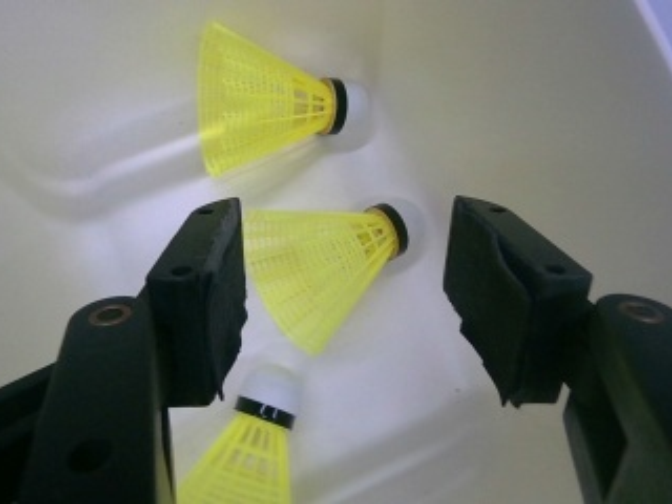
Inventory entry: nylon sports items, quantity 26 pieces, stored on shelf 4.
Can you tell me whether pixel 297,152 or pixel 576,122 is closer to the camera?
pixel 576,122
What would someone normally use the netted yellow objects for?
They are hit back and forth with rackets in a game of badminton.
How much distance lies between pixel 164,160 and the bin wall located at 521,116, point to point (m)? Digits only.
0.164
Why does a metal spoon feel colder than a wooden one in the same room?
Metal conducts heat away from your hand faster than wood does.
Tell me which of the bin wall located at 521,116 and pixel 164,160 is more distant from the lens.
pixel 164,160
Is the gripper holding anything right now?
No, its jaws are open and not holding anything.
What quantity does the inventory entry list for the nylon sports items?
26 pieces
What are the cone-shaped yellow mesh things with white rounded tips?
Badminton shuttlecocks
